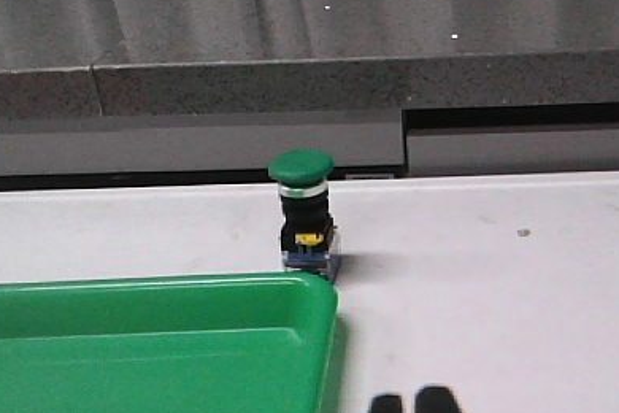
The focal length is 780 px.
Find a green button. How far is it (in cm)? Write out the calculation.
Location: (300, 167)
Edges: (269, 168), (332, 168)
Size in pixels = 332 - 269 = 63 px
Physical size ~ 3.7 cm
Depth = focal length * physical size / size in pixels = 780 * 3.7 / 63 = 45.8 cm
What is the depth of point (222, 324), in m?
0.442
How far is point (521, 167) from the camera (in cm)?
61.3
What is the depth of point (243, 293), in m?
0.438
